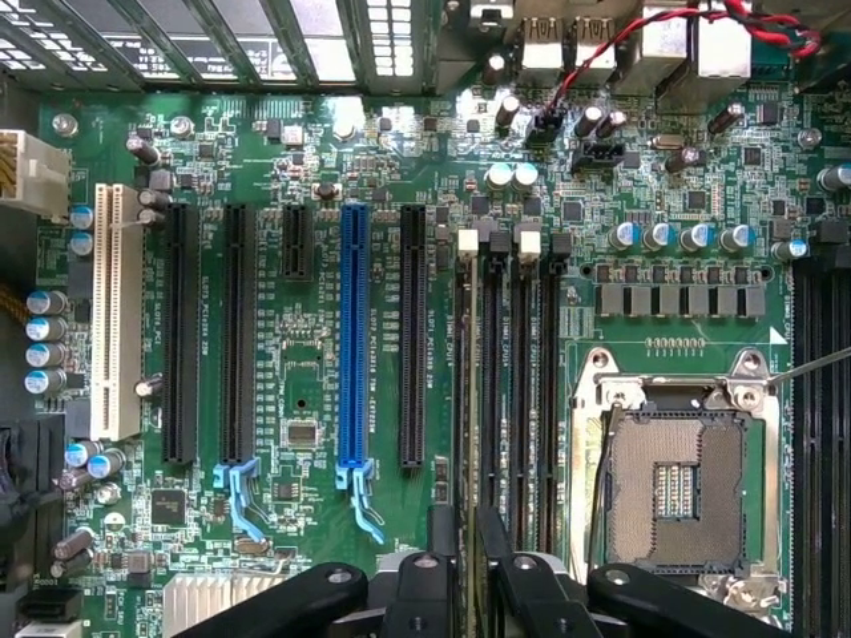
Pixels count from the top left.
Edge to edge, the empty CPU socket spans 1.9 inches.
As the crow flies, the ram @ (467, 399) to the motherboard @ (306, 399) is 2.3 inches.
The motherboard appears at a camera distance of 7.4 inches.
